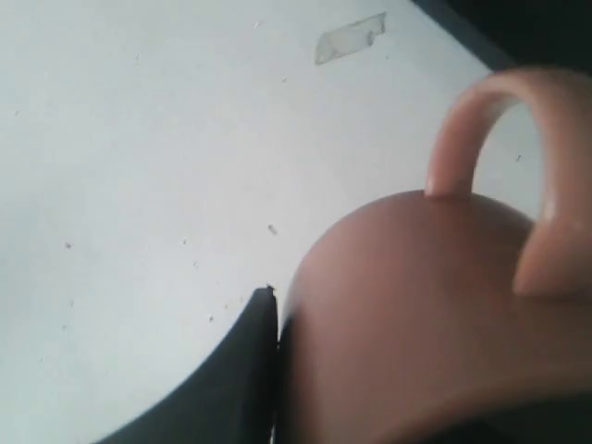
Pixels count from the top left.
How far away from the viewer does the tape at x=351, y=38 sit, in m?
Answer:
0.303 metres
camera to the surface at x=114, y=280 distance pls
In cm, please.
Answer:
28.5 centimetres
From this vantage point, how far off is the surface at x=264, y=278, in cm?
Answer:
27.0 centimetres
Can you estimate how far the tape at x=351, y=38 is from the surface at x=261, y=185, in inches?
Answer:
4.5 inches
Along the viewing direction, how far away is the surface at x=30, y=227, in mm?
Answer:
304 millimetres
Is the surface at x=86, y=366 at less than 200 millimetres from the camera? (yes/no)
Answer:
no
